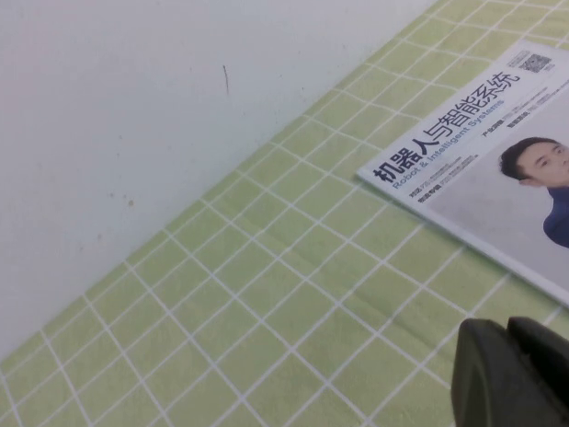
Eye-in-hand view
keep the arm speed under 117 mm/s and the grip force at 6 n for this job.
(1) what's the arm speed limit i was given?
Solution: the arm speed limit is 117 mm/s.
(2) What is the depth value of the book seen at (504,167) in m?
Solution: roughly 0.457 metres
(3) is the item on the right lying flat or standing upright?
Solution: lying flat
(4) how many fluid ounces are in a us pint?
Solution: there are 16 us fluid ounces in a us pint.
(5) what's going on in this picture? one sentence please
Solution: a magazine with a man on its cover lies on a green checked surface next to a white wall, with a dark gripper poking in at the bottom right.
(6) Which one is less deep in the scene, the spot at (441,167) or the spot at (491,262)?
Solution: the spot at (491,262)
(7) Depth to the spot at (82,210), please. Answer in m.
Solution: roughly 0.521 metres
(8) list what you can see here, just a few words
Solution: magazine, green checked surface, white wall, dark gripper
